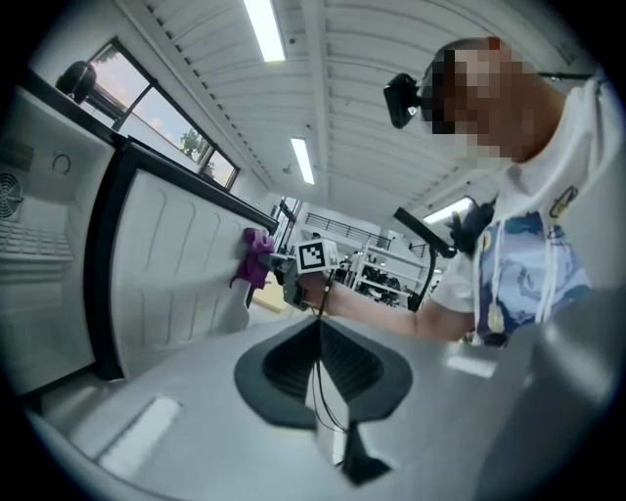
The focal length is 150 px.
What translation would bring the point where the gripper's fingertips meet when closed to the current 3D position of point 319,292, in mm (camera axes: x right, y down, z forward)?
(-1, 47, 200)

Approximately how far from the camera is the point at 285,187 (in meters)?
3.945

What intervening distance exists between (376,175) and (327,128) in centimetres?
124.3

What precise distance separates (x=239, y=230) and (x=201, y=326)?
0.243 metres

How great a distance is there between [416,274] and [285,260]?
428.9 cm

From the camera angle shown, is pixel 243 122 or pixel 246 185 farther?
pixel 246 185

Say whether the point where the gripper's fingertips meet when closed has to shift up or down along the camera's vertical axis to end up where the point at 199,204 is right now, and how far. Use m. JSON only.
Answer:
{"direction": "up", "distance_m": 0.124}

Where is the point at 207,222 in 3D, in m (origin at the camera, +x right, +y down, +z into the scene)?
(-0.198, -0.042, 0.235)

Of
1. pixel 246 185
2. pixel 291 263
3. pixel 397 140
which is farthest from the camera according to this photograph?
pixel 246 185

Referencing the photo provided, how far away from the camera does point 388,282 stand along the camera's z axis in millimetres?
3420

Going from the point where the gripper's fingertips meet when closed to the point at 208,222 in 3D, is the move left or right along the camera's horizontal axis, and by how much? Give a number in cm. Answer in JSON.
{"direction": "left", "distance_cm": 20.5}

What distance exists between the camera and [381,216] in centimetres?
380.6

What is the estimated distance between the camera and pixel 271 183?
3.966 meters

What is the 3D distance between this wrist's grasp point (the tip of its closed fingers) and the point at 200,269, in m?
0.269

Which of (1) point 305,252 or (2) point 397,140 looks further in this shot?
(2) point 397,140

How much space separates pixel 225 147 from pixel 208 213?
3.409 metres

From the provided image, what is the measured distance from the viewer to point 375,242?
404.5 cm

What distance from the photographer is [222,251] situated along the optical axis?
0.280 m

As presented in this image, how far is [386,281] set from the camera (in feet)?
11.271

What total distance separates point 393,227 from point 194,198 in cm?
428.8

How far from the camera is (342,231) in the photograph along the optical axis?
4130mm

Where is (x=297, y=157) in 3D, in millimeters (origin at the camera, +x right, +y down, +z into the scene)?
(-272, -1318, 2007)

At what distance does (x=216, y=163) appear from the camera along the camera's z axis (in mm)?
2522

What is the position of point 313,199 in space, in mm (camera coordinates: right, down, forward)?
(-71, -1248, 3879)

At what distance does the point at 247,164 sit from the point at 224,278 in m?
3.702

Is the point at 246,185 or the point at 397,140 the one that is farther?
the point at 246,185

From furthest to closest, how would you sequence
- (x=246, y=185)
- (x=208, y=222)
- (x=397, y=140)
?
(x=246, y=185)
(x=397, y=140)
(x=208, y=222)
